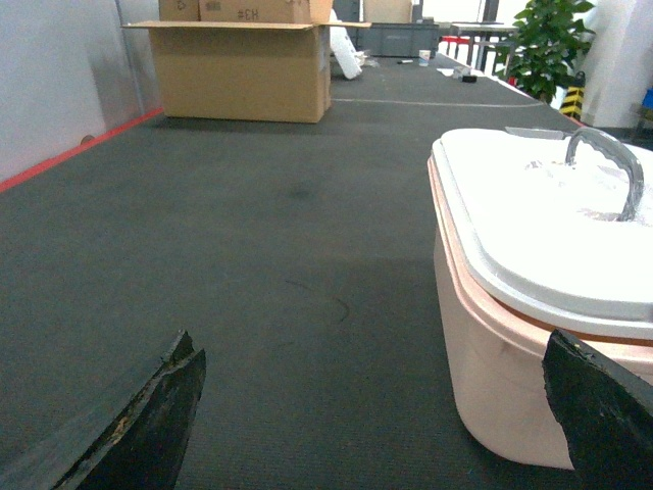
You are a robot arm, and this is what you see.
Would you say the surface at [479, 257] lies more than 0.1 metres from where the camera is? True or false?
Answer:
True
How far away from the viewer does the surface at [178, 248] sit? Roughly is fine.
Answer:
The surface at [178, 248] has a depth from the camera of 56 centimetres.
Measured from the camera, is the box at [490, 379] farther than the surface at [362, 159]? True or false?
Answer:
False
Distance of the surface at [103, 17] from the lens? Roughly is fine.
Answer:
The estimated depth of the surface at [103, 17] from the camera is 105 centimetres.
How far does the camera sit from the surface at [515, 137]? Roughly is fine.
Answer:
The estimated depth of the surface at [515, 137] from the camera is 45 centimetres.
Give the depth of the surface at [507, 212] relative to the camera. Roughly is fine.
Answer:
Looking through the camera, the surface at [507, 212] is about 29 centimetres away.
